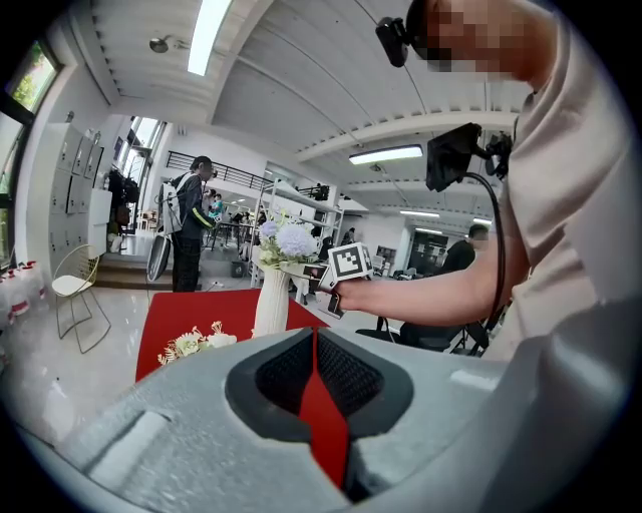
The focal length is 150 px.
Does the spot at 253,322 lie beyond 20 centimeters of the camera? Reply YES or NO.
Answer: YES.
Compare the spot at 300,139 with the spot at 253,159: which one is closer to the camera?
Answer: The spot at 300,139.
Is distance camera to the spot at 274,189 smaller than 100 centimeters? Reply YES or NO.
Answer: NO.
